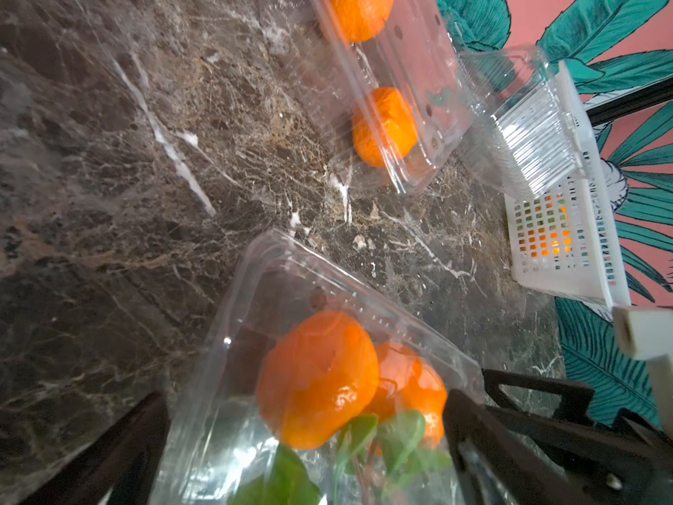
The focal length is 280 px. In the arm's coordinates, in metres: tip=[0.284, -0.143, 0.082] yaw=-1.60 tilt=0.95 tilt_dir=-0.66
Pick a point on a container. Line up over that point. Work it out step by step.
Container: at (221, 449)
Going straight down, the gripper lands at: (219, 376)
Error right in the picture ≈ 0.003 m
Error up in the picture ≈ -0.032 m
Picture right, in the arm's axes = (cos(yaw), sin(yaw)) = (cos(-1.60), sin(-1.60)) = (-0.029, -1.000)
Picture up, in the arm's axes = (-sin(yaw), cos(yaw)) = (1.000, -0.029)
Move = error right × picture right + error up × picture up = 0.003 × (-0.029, -1.000) + (-0.032) × (1.000, -0.029) = (-0.032, -0.002) m
Goal = tip + move = (0.284, -0.143) + (-0.032, -0.002) = (0.252, -0.145) m
Length of the move = √((-0.032)² + (-0.002)²) = 0.032 m
Lined up before the move (within 0.02 m)? 0.032 ≥ 0.02, so no
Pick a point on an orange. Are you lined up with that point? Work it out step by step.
Orange: at (395, 116)
Going straight down, the gripper lands at: (219, 376)
Error right in the picture ≈ 0.103 m
Error up in the picture ≈ 0.164 m
Picture right, in the arm's axes = (cos(yaw), sin(yaw)) = (cos(-1.60), sin(-1.60)) = (-0.029, -1.000)
Picture up, in the arm's axes = (-sin(yaw), cos(yaw)) = (1.000, -0.029)
Move = error right × picture right + error up × picture up = 0.103 × (-0.029, -1.000) + 0.164 × (1.000, -0.029) = (0.161, -0.108) m
Goal = tip + move = (0.284, -0.143) + (0.161, -0.108) = (0.445, -0.251) m
Length of the move = √(0.161² + (-0.108)²) = 0.194 m
Lined up (within 0.02 m)? 0.194 ≥ 0.02, so no
